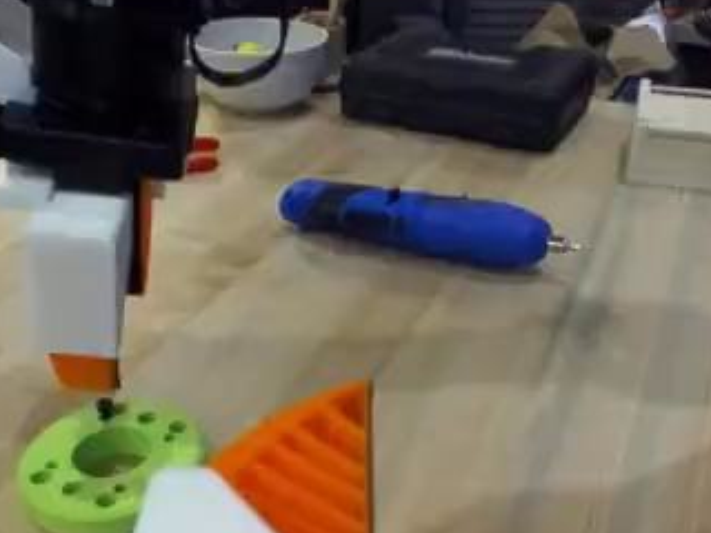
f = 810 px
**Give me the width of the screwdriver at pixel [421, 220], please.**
46 millimeters.

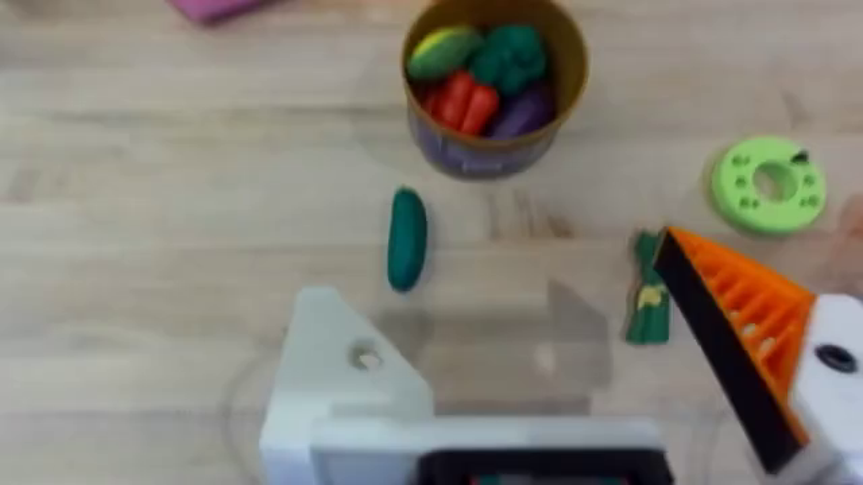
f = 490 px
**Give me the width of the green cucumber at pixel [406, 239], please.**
33 millimeters.

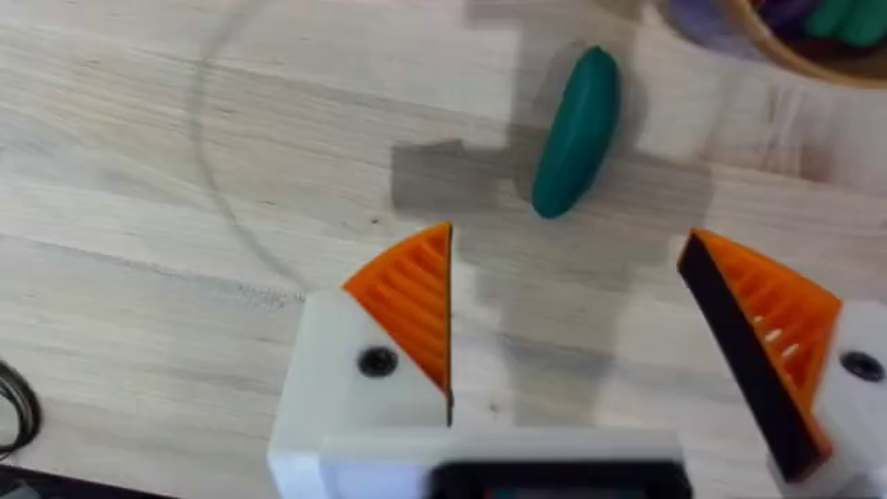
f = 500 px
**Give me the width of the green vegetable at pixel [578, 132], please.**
33 millimeters.

